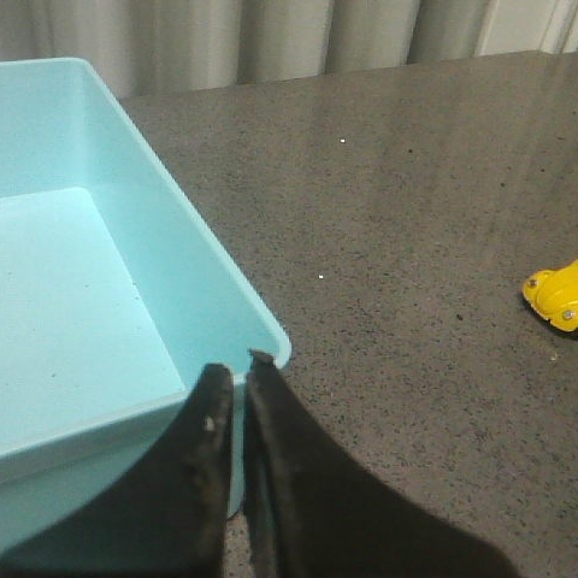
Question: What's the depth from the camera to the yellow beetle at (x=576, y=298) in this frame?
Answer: ~37.2 cm

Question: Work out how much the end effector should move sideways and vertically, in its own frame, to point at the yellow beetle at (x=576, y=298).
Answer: right: 21.3 cm / down: 7.8 cm

